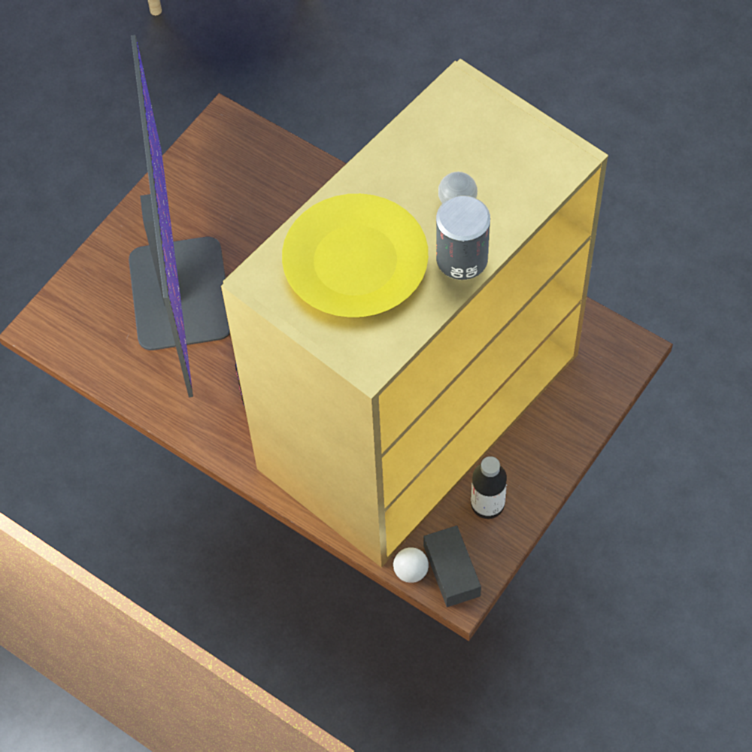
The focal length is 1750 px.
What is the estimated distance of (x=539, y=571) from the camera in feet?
11.700

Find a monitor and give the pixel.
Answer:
(189, 262)

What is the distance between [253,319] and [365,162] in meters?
0.298

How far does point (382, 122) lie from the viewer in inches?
162.39

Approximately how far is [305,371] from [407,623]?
1.153 m

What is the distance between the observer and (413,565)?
2852 mm

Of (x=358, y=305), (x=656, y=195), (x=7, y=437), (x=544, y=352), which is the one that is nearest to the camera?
(x=358, y=305)

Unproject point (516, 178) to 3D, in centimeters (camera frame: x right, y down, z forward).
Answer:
(20.5, -28.8, 256.1)

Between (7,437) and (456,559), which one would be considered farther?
(7,437)

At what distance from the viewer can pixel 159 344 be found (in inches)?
122.68

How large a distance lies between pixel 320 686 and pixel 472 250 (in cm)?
133.3

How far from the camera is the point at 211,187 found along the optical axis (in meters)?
3.290

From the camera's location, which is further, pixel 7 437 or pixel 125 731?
pixel 7 437

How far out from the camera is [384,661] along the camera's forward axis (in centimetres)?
348.2

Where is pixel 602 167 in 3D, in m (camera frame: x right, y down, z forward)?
(0.335, -0.308, 2.589)

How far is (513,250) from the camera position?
2501 mm

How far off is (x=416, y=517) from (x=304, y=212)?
0.653 meters

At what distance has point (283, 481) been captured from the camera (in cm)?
294.7

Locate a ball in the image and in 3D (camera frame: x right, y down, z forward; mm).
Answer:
(410, 565), at (57, 308, 2851)
